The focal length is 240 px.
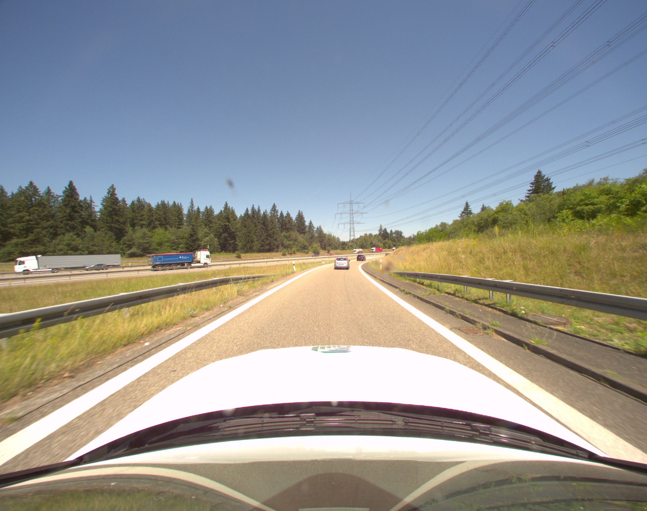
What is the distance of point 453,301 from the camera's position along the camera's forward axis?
740 centimetres

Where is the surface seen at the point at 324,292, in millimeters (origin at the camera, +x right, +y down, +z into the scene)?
(-174, 1624, 10477)

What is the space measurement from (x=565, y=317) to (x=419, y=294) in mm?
4262

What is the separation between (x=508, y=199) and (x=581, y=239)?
73.9 m

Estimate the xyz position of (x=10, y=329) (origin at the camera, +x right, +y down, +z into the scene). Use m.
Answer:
(-4.19, 0.98, 3.19)

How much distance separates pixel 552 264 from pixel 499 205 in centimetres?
7501

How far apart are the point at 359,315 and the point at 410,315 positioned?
1.33m

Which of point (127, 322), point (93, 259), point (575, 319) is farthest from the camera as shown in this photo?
point (93, 259)

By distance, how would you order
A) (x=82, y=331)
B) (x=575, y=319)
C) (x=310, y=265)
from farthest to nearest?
(x=310, y=265), (x=575, y=319), (x=82, y=331)

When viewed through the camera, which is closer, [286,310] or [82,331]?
[82,331]

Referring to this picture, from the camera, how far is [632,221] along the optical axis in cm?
1030

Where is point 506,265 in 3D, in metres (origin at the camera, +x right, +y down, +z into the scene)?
(7.90, 0.51, 10.74)

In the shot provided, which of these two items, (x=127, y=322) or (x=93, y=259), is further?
(x=93, y=259)

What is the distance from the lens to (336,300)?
8431mm

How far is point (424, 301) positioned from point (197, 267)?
51105mm

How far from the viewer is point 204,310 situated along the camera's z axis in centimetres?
680

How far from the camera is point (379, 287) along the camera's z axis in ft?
39.2

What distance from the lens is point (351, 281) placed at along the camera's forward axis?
49.1ft

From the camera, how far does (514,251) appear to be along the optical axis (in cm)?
1178

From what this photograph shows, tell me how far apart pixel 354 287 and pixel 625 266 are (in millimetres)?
8788

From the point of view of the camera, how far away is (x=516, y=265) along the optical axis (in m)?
9.89

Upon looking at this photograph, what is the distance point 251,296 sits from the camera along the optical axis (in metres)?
9.26

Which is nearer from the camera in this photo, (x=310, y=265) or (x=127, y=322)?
(x=127, y=322)
